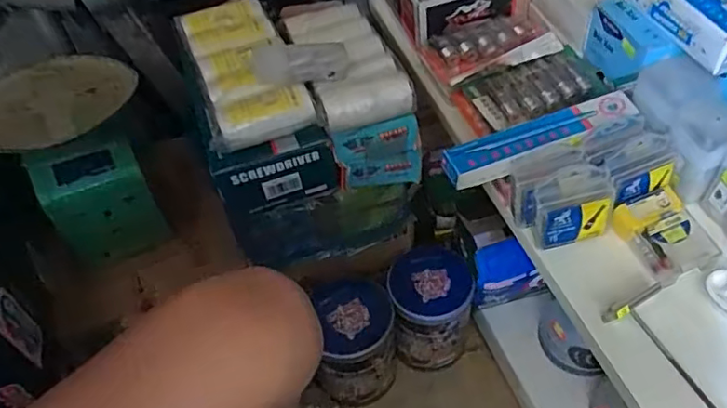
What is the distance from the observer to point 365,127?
58.7cm

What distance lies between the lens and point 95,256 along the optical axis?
0.70m

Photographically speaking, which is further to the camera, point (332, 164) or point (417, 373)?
point (417, 373)

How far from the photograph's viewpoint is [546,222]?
19.07 inches

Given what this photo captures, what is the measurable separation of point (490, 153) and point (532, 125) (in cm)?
5.9

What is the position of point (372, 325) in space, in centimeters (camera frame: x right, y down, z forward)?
(1.5, 15.2, 70.6)

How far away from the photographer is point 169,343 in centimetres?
33.8

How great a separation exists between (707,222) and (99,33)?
769 millimetres

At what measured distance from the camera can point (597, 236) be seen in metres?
0.51

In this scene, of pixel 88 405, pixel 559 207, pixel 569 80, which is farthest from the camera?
pixel 569 80

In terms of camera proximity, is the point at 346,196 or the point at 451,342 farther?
the point at 451,342

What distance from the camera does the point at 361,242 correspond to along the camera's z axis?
0.72 metres

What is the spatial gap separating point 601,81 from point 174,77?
1.933ft

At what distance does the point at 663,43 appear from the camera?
522 mm

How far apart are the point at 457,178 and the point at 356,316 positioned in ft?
0.90

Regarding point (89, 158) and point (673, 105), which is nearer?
point (673, 105)

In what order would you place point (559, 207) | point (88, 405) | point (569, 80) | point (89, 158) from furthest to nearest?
1. point (89, 158)
2. point (569, 80)
3. point (559, 207)
4. point (88, 405)

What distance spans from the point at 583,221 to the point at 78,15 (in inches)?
24.74

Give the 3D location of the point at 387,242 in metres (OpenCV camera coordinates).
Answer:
(0.035, 0.050, 0.748)

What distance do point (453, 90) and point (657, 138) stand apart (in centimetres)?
22.3

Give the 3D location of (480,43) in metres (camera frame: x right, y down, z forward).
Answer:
(0.130, -0.176, 0.608)

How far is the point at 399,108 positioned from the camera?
0.58m

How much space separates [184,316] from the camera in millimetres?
341
